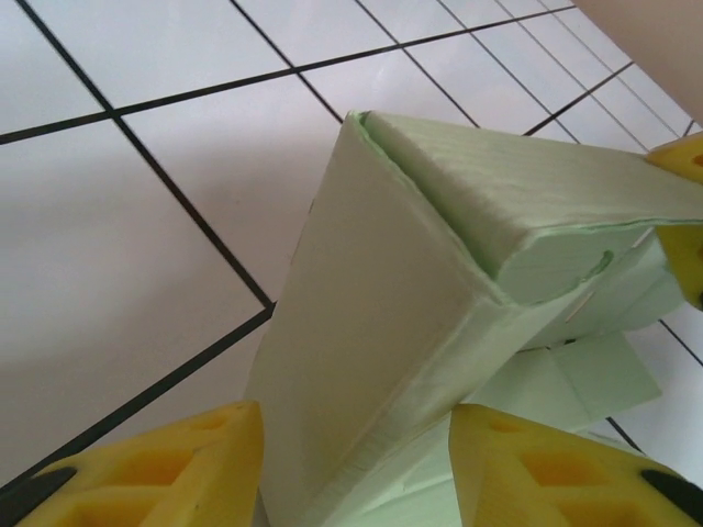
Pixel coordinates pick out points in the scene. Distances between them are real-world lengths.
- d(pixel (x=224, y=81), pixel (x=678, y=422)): 28.4 centimetres
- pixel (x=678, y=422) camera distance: 22.2 centimetres
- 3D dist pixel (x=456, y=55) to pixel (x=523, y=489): 33.0 centimetres
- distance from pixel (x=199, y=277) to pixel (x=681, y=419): 24.8 centimetres
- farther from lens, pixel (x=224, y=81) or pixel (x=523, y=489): pixel (x=224, y=81)
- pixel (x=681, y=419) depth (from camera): 22.3 centimetres
